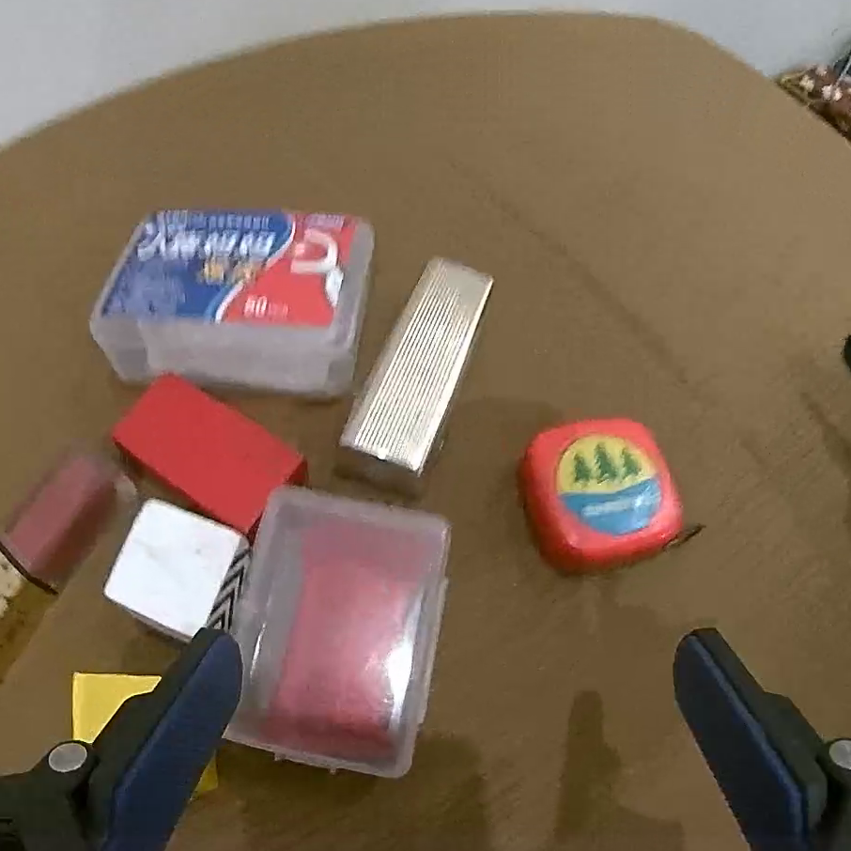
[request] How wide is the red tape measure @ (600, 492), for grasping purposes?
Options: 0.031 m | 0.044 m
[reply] 0.044 m
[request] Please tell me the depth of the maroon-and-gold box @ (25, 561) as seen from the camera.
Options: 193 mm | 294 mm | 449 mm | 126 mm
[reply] 126 mm
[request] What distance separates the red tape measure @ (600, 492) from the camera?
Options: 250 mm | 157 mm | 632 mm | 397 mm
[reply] 157 mm
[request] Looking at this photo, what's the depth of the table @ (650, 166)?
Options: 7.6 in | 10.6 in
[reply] 10.6 in
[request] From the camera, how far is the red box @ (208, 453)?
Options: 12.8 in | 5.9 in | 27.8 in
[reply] 5.9 in
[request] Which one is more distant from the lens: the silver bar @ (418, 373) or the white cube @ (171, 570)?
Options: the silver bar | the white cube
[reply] the silver bar
